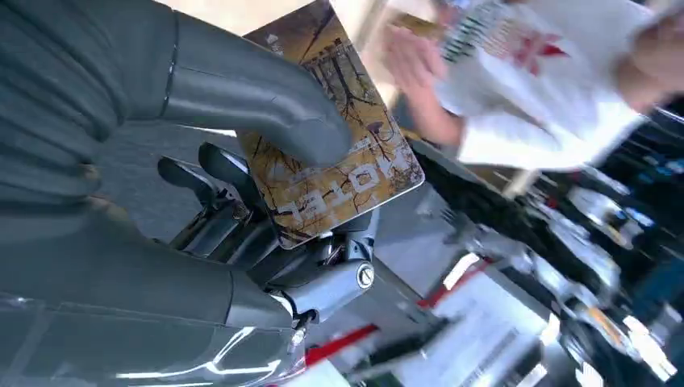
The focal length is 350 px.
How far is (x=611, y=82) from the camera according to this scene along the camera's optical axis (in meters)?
0.699

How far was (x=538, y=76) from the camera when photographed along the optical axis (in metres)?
0.753

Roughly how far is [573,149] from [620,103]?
120mm

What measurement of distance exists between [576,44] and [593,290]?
1.374 meters

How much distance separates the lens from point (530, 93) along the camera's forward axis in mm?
752

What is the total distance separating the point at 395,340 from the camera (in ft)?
3.900

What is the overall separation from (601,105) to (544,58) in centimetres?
15.1

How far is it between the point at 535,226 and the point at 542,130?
4.341 ft

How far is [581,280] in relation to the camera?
1.638 meters

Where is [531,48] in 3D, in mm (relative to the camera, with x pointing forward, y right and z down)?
(748, 410, -320)

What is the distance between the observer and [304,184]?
13.2 cm

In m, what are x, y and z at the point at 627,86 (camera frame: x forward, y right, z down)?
(0.682, 0.563, -0.217)

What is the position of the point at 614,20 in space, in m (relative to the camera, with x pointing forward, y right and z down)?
(0.687, 0.541, -0.350)

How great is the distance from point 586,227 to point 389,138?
4.423m

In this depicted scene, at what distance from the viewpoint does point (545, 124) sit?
74.7 cm

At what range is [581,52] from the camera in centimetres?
71.5

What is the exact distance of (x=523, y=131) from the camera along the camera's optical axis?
2.361 feet
